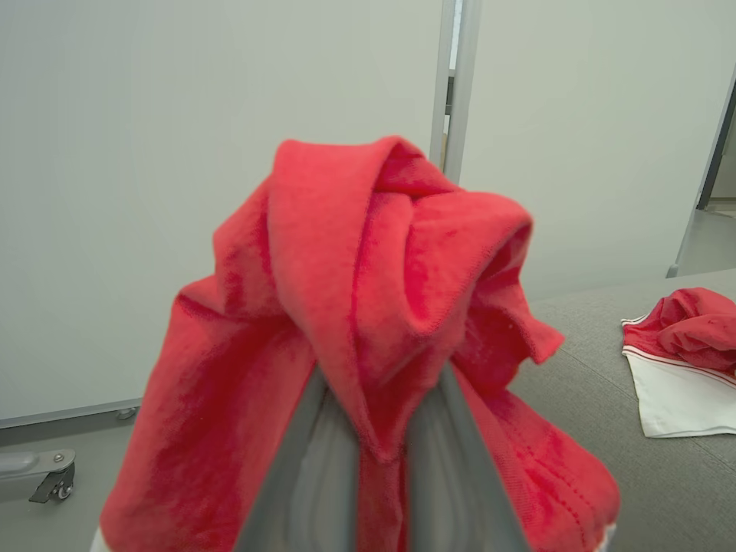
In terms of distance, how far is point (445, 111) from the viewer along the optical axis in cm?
79.3

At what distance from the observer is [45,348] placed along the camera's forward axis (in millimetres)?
672

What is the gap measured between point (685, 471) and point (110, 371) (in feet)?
3.007

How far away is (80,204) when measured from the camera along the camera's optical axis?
24.03 inches

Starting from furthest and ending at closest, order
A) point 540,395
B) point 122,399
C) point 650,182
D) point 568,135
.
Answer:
point 650,182, point 568,135, point 122,399, point 540,395

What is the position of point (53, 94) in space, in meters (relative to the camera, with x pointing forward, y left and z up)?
(0.541, 0.480, 0.276)

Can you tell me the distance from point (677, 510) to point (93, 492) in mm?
876

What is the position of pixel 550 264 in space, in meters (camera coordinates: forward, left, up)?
(1.062, -0.524, 0.033)

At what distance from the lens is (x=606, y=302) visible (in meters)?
0.643

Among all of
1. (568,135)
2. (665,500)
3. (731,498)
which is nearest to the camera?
(731,498)

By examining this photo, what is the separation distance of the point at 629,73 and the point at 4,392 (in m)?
1.563

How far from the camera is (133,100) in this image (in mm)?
582

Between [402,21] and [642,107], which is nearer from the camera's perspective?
[402,21]

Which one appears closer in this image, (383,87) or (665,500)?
(665,500)

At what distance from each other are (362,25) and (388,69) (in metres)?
0.089

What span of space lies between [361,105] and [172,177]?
0.374 meters

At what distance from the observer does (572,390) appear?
0.522 m

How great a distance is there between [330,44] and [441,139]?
0.988 ft

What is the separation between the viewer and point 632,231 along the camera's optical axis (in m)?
1.143

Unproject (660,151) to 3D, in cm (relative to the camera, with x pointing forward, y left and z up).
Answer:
(106.4, -86.8, 36.9)

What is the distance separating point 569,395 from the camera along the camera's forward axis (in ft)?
1.718

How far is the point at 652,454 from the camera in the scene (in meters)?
0.422

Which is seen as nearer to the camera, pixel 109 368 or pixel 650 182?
pixel 109 368
